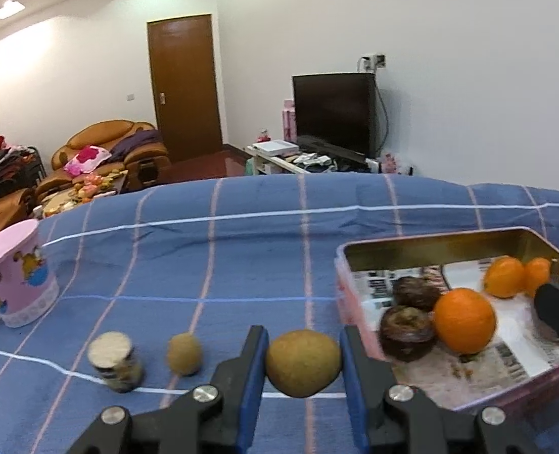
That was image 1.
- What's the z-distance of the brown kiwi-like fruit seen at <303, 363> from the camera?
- 3.8 inches.
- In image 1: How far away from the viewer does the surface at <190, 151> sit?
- 166.5 inches.
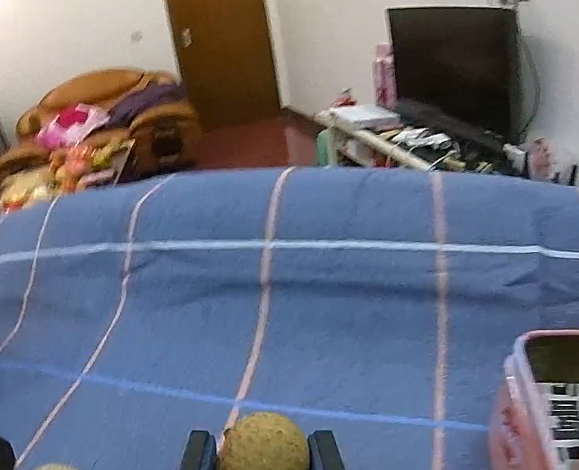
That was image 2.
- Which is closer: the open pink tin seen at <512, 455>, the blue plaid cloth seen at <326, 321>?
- The open pink tin.
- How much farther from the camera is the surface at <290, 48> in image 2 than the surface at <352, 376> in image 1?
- 150.8 inches.
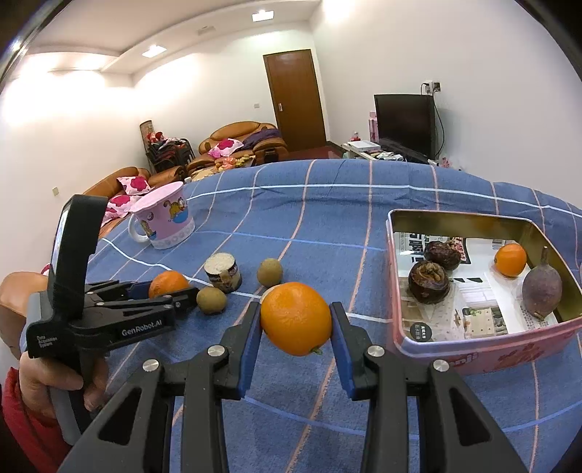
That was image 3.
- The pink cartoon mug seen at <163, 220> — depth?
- 11.7 inches.
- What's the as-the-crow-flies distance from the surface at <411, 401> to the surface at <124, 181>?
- 134.8 inches.
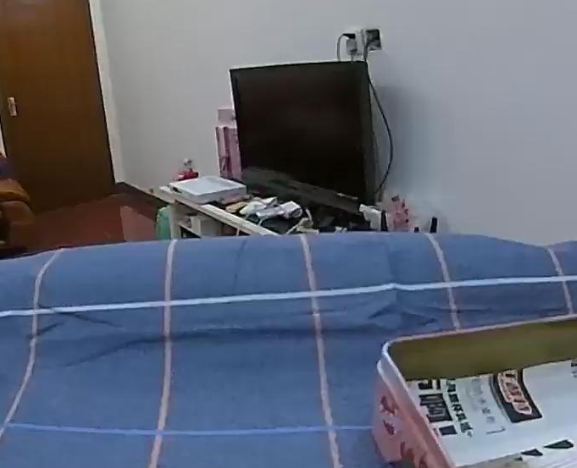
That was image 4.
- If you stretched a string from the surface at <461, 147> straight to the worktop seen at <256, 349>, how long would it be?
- 51.4 inches.
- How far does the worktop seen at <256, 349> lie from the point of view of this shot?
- 11.8 inches.
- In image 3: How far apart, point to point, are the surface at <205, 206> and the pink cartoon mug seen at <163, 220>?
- 4.1 inches.
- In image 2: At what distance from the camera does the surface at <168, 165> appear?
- 124.7 inches.
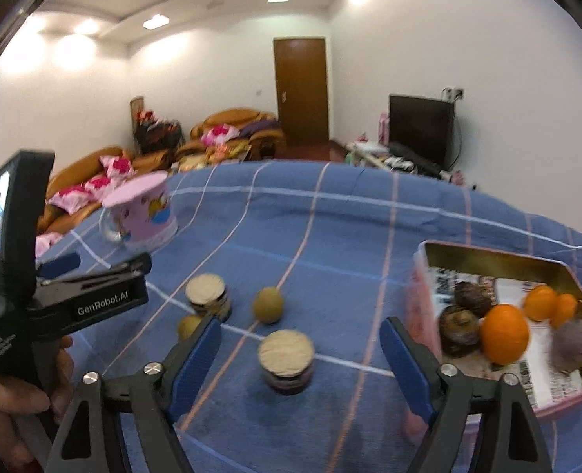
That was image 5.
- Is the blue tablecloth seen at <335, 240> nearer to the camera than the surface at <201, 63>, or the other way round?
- The blue tablecloth seen at <335, 240>.
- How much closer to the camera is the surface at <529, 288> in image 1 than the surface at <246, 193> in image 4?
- 76.8 inches.
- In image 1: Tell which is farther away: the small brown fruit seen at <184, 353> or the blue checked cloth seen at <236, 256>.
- The blue checked cloth.
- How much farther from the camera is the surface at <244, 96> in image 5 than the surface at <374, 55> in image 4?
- 76.4 inches.
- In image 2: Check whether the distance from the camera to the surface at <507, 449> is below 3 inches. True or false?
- False.
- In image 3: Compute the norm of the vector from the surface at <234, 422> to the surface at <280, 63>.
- 183.0 inches.
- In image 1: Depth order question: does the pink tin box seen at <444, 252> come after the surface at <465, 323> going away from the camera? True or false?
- True.
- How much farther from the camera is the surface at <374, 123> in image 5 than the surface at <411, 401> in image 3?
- 91.0 inches.
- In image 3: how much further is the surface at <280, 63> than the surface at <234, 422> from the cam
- 115.9 inches.
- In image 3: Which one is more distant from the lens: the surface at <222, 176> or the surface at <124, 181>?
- The surface at <124, 181>.
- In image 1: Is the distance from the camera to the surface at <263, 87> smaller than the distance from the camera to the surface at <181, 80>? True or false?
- True.
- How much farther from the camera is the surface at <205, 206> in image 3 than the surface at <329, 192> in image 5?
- 4.6 inches.
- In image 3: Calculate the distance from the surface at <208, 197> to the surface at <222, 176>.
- 1.9 inches.
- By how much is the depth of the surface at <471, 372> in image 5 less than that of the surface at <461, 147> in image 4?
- 52.4 inches.
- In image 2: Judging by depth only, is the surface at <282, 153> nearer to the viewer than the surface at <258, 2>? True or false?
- True.
